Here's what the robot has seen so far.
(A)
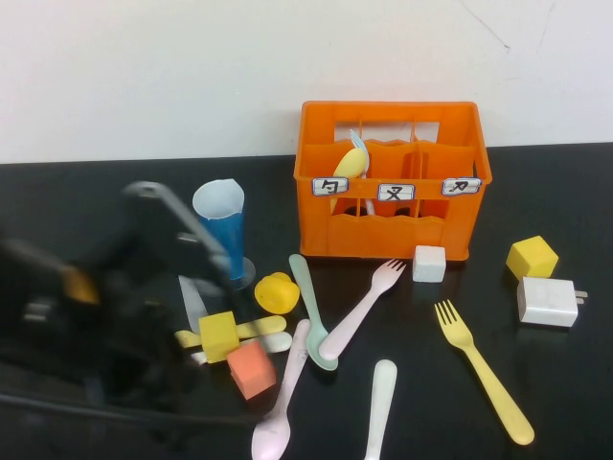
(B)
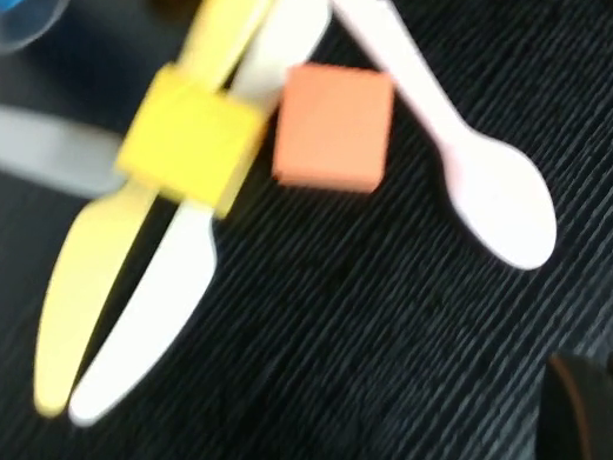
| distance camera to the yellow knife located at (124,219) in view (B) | 11.1 inches |
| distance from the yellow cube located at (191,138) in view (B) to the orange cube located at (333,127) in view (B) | 2.0 inches |
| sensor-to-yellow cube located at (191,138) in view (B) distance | 9.8 inches |
